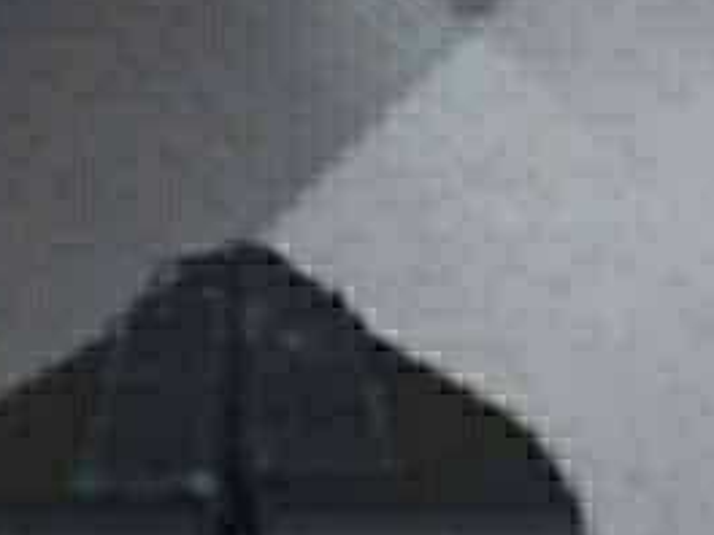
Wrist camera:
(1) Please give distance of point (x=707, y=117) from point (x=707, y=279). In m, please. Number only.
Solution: 0.12
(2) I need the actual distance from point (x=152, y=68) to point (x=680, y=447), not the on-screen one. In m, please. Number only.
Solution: 0.47
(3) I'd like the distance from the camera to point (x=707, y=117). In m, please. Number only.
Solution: 1.21
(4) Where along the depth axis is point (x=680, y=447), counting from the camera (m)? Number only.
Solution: 1.17
